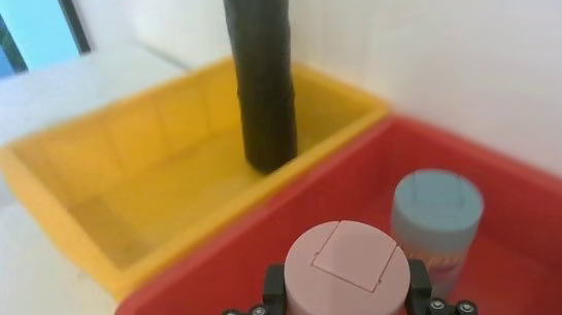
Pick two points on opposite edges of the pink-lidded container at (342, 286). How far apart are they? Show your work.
Real size ≈ 4.4 cm
Opposite edges: (287, 295), (408, 285)
Size in pixels = sqrt((408 - 287)^2 + (295 - 285)^2) = 121 px
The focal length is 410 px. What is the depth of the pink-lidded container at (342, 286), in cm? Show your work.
Distance from the camera = focal length * real size / size in pixels = 410 * 4.4 / 121 = 14.9 cm
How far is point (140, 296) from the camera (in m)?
0.193
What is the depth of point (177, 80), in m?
0.353
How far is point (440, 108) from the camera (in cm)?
30.8
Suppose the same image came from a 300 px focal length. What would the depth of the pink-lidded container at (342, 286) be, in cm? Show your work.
Distance from the camera = focal length * real size / size in pixels = 300 * 4.4 / 121 = 10.9 cm
